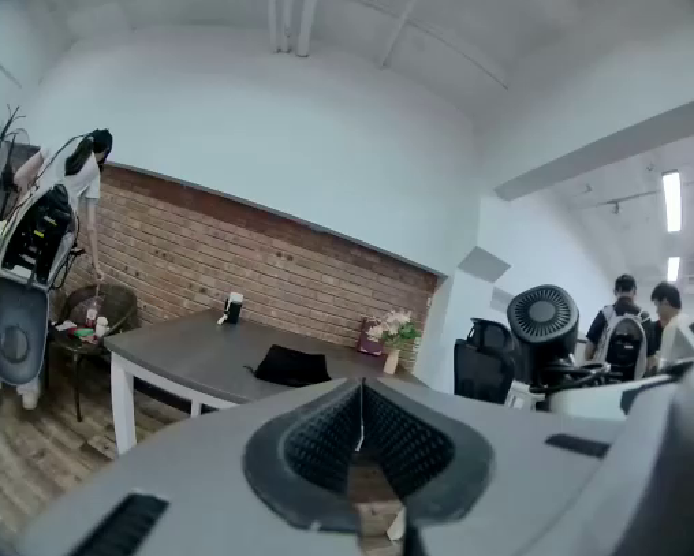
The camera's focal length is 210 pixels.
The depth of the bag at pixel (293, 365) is 73 centimeters.
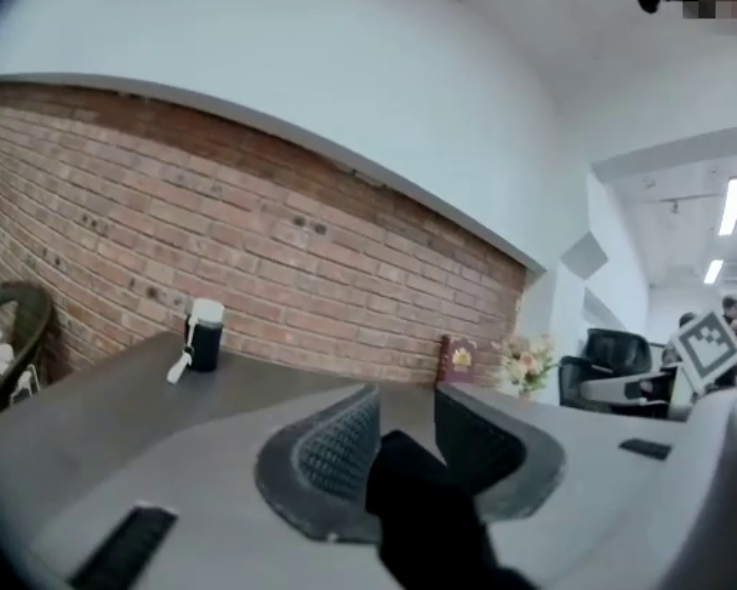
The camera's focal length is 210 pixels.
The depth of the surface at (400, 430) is 46 centimeters.
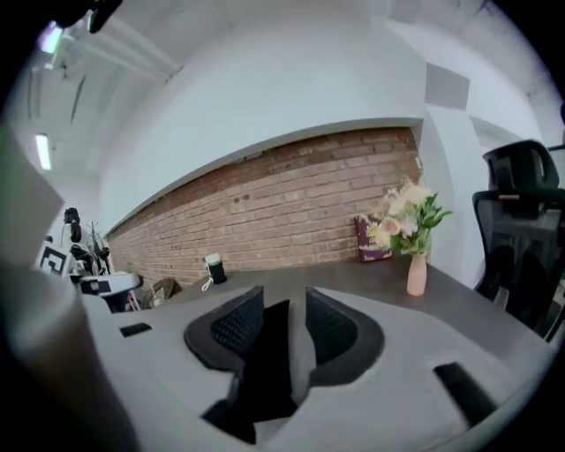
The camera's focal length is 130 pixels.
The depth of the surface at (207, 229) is 87 centimeters.
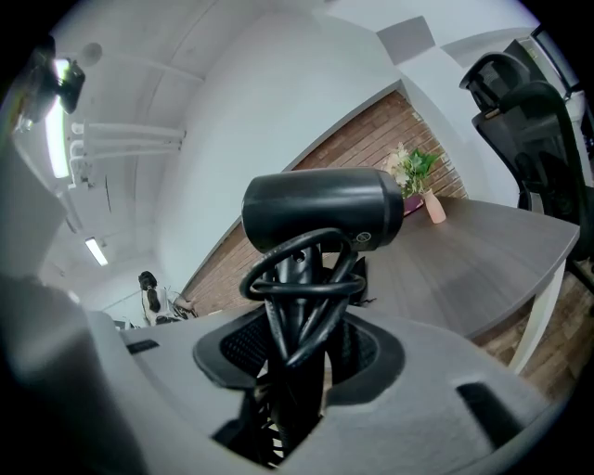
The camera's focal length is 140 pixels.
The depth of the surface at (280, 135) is 81 centimeters.
